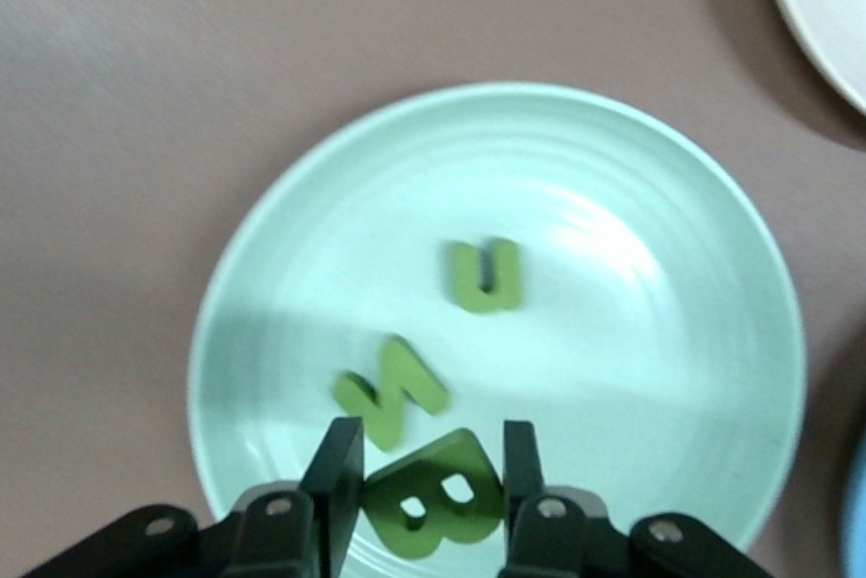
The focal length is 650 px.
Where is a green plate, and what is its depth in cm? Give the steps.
Position in the image: (635, 223)
Opposite edges: (192, 434), (782, 262)
Span in the image = √((782 − 192)² + (434 − 262)²) = 615 px
Real span ≈ 19.5 cm
Depth = focal length × real span / span in the image = 650 × 19.5 / 615 = 20.6 cm
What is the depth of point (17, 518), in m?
0.218
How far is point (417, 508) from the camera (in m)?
0.167
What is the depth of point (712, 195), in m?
0.213
